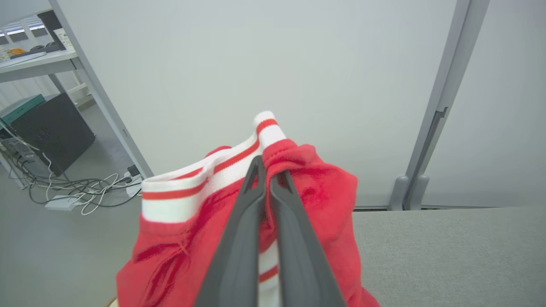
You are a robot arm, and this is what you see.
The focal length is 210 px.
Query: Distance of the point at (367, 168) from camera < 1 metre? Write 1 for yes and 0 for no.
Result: 1
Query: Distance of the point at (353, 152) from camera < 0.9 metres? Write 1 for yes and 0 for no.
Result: 1
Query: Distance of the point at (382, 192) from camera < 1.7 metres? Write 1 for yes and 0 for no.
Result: 1
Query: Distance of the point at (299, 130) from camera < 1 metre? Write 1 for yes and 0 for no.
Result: 1
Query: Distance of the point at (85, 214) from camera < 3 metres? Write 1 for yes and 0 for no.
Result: 1
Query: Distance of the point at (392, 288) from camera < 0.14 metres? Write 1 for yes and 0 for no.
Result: 0
